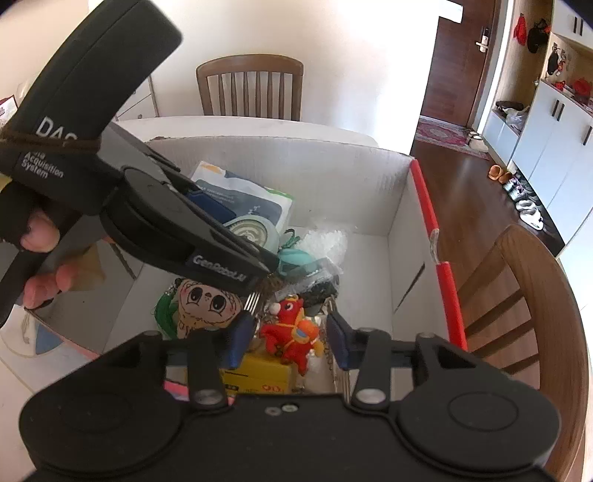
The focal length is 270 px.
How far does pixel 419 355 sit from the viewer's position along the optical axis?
0.08m

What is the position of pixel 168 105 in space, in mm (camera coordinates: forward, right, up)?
(1157, -619, 750)

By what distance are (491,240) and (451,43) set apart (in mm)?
1906

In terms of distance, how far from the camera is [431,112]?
2.28m

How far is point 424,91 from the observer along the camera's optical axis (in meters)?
0.92

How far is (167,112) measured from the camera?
3.902 ft

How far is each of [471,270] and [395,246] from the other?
1245 millimetres

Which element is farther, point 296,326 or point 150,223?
point 296,326

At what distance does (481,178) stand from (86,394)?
2394 millimetres

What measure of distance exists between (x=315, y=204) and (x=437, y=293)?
0.17 m

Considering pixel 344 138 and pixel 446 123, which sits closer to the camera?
pixel 344 138

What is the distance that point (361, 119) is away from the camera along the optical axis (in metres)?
1.10

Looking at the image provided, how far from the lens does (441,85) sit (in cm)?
203.1

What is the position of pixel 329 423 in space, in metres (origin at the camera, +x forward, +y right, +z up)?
(0.049, 0.008, -0.035)

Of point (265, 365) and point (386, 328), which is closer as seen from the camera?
point (265, 365)

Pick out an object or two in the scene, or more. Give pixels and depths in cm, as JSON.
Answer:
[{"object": "red plush horse", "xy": [290, 331], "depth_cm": 17.2}, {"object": "yellow box", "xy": [255, 377], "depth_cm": 15.6}]

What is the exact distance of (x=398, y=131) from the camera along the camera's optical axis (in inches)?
43.49

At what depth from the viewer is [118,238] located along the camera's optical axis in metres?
0.09
